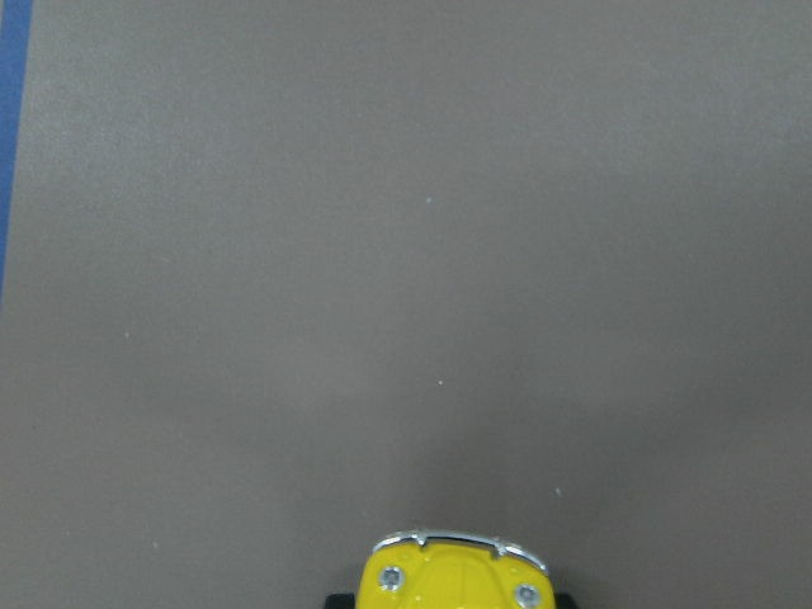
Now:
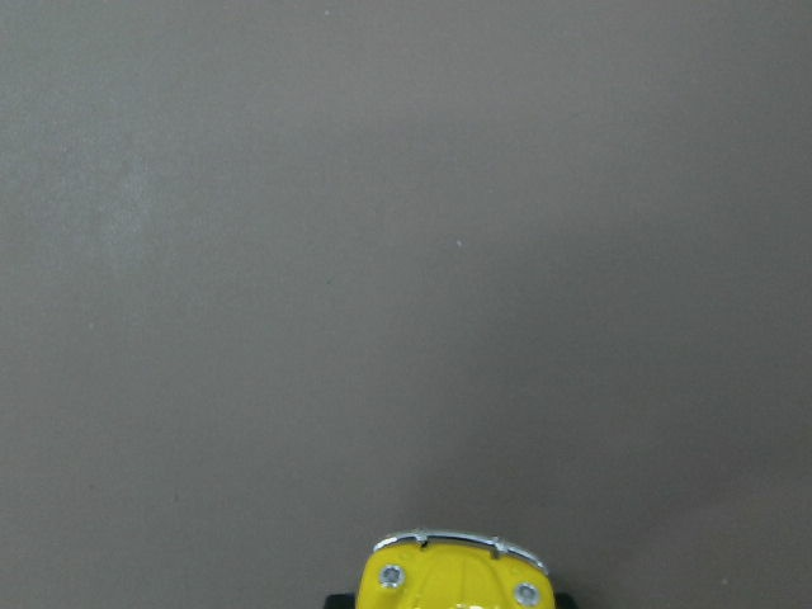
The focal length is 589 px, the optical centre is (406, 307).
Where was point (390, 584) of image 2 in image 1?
moved
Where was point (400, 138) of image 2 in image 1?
[500, 364]
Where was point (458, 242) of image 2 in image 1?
[556, 491]
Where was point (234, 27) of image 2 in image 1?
[321, 207]
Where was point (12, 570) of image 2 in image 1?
out of view
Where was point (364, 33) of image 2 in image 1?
[468, 232]
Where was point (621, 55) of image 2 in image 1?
[747, 291]
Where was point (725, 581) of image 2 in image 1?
out of view
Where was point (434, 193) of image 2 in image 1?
[534, 432]
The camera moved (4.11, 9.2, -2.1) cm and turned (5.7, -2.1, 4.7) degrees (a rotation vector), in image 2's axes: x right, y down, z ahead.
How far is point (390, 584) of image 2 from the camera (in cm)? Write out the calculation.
In image 1: it moved, so can't triangulate
Depth by eye ≈ 13.8 cm
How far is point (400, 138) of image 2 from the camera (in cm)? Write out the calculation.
In image 1: (500, 364)
Lens distortion: small
Without the rotation = (500, 364) rotated by (-5.7, 2.1, -4.7) degrees = (531, 415)
Parallax in y = 415 - 138 = 277 px
Pixels from centre = 415 - 307 = 108 px
Depth = (focal length · move down - pixels from centre · move ahead) / parallax = (589 · 9.2 - 108 · (-2.1)) / 277 = (5418.8 - (-226.8)) / 277 = 5645.6 / 277 = 20.4 cm
